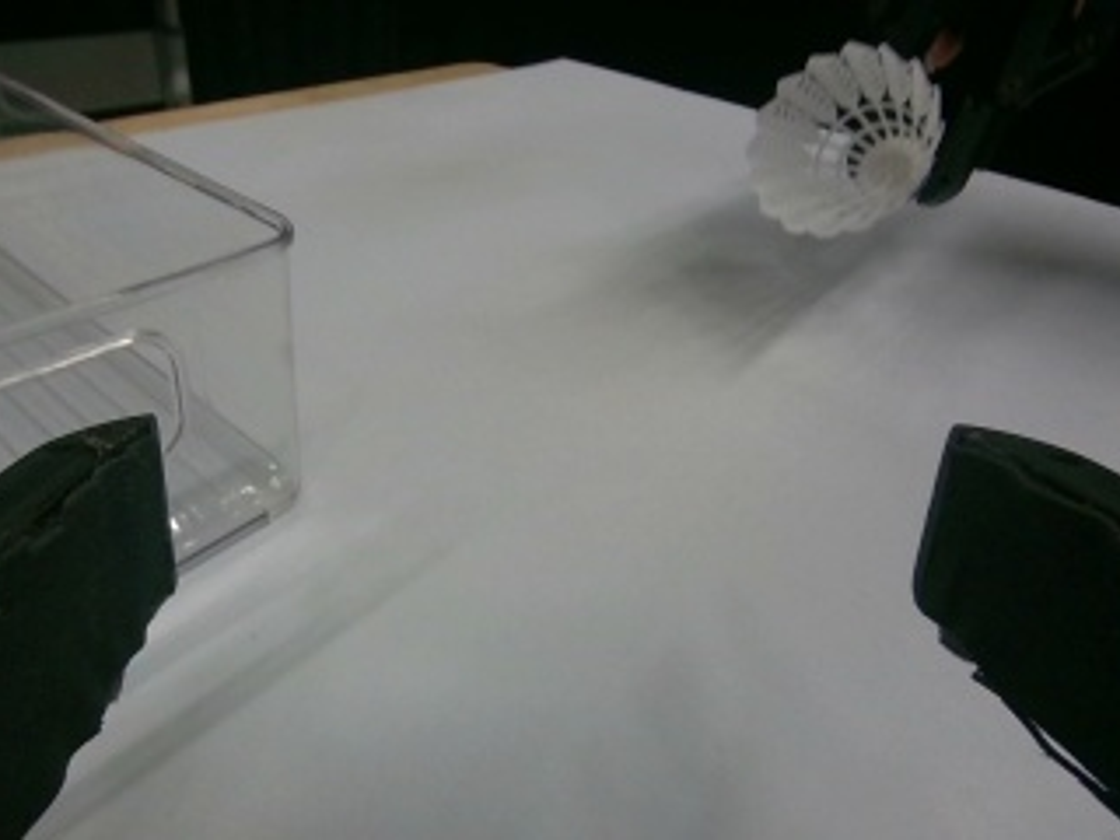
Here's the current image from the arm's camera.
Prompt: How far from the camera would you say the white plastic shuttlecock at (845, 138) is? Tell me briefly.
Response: That's 271 millimeters.

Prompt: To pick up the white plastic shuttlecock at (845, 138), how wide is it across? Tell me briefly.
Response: I'd say 62 millimeters.

